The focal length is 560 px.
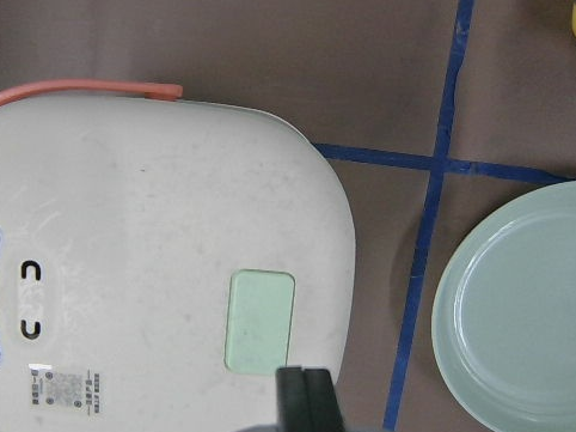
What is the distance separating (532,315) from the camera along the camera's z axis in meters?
0.42

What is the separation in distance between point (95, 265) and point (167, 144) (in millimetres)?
57

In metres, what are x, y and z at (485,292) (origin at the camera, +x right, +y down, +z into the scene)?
(0.143, 0.055, 0.411)

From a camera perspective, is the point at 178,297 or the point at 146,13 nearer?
the point at 178,297

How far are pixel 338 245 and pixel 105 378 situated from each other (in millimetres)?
112

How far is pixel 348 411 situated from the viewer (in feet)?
1.46

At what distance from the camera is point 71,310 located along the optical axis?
8.80 inches

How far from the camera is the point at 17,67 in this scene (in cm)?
38.5

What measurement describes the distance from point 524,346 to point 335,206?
0.27 meters

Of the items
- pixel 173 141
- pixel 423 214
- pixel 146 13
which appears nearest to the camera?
pixel 173 141

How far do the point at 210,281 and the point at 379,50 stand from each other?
0.23m

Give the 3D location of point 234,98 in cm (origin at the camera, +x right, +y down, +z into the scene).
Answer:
(-3.8, -8.3, 39.1)

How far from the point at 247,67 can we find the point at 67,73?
0.13 metres

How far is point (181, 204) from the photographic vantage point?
21.6 centimetres

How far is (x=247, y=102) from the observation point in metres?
0.39

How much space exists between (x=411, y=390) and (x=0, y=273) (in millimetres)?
327

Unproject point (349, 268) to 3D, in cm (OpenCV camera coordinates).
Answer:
(2.6, 2.2, 23.5)

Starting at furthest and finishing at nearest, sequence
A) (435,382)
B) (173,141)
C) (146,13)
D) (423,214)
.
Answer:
(435,382) → (423,214) → (146,13) → (173,141)

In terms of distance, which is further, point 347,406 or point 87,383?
point 347,406

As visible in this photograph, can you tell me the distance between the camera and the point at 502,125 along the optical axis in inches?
15.58

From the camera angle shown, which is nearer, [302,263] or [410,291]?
[302,263]

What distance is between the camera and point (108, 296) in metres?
0.22

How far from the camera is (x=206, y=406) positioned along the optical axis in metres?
0.23
